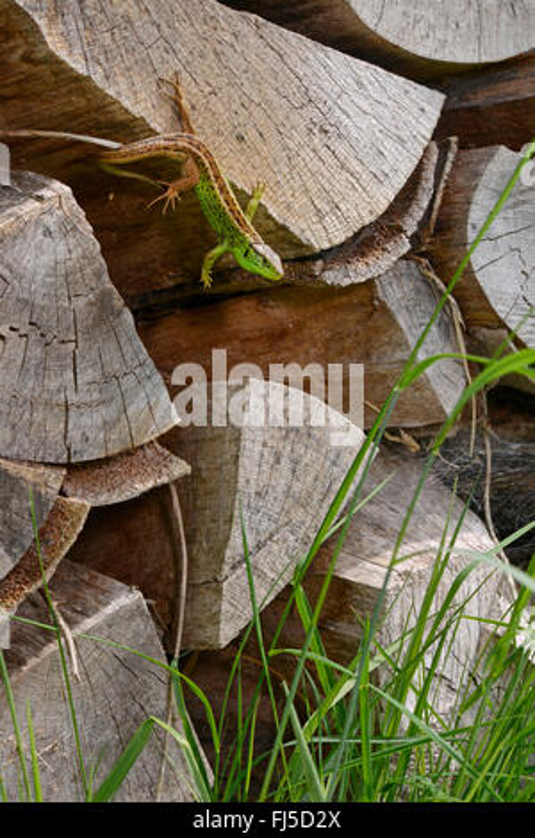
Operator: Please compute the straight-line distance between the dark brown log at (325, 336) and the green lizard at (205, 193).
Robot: 13.8 cm
